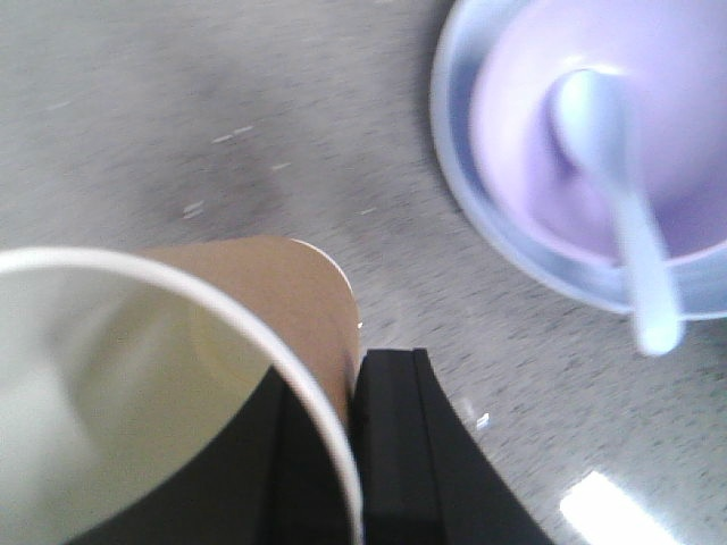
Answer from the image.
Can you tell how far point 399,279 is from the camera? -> around 31.1 cm
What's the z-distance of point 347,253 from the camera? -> around 31.8 cm
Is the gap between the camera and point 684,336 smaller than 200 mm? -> no
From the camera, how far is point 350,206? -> around 32.1 cm
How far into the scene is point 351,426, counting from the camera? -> around 8.9 cm
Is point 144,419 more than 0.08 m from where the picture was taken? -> yes
